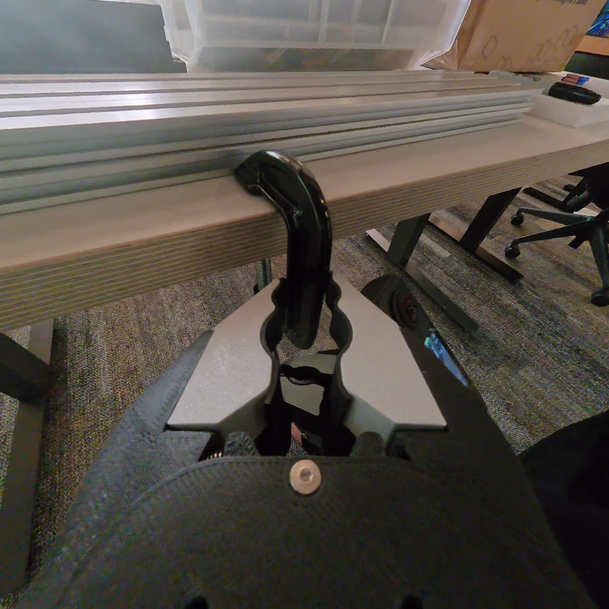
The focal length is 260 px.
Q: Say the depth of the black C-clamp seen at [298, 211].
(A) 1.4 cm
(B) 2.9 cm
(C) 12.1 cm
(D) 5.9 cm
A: (C)
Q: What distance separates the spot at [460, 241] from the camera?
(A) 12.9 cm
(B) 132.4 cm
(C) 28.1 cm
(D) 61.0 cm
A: (B)
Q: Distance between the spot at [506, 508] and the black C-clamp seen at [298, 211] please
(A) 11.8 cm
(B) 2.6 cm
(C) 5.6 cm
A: (A)
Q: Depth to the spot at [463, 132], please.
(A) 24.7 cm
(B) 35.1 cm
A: (A)
